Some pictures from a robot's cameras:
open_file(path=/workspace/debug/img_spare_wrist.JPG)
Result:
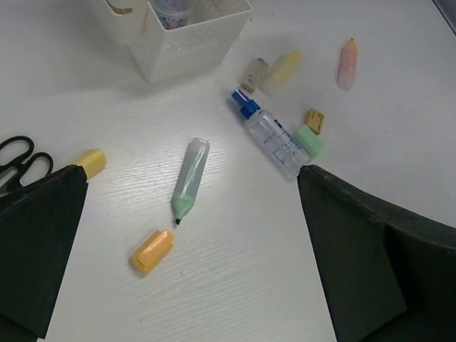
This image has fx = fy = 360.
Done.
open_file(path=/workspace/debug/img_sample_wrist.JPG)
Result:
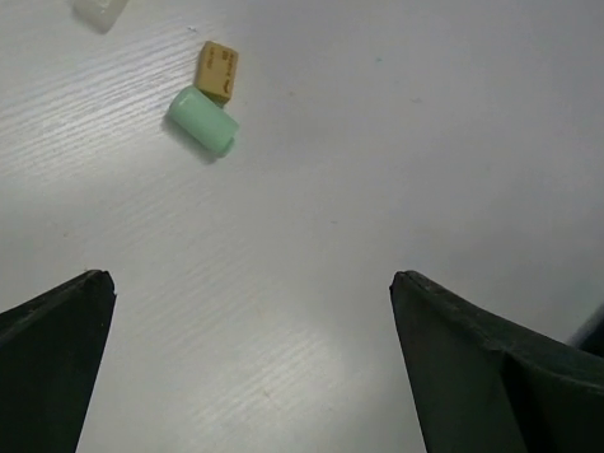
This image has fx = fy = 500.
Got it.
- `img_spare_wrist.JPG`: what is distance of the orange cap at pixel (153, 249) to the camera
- Roughly 35.2 cm.
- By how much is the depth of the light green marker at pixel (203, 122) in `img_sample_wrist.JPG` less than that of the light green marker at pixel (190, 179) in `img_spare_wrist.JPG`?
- 10.6 cm.
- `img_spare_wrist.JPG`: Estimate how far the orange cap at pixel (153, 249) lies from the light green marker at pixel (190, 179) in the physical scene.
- Roughly 8.6 cm.
